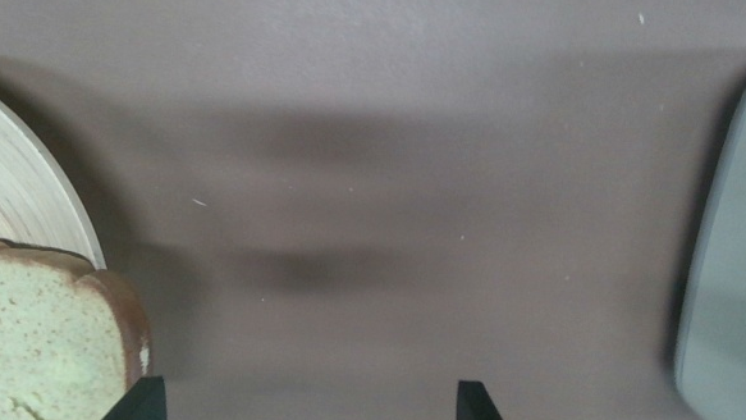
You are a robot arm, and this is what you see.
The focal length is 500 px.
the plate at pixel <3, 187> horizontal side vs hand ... Left
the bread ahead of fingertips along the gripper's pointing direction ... 13 cm
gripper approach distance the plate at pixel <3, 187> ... 15 cm
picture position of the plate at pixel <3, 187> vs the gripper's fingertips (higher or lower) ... Higher
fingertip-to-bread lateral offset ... Left by 17 cm
